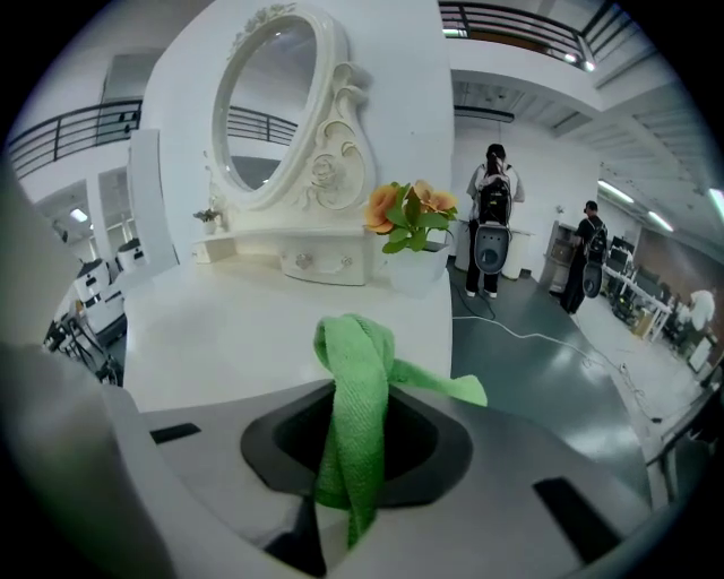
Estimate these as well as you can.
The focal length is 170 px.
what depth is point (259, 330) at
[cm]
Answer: ~17.5 cm
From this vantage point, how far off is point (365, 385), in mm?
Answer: ~82 mm
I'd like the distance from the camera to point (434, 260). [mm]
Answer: ~181 mm
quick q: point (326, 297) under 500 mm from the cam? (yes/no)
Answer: Yes
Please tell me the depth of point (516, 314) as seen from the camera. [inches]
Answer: ~53.3 in
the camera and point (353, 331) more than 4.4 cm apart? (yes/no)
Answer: Yes
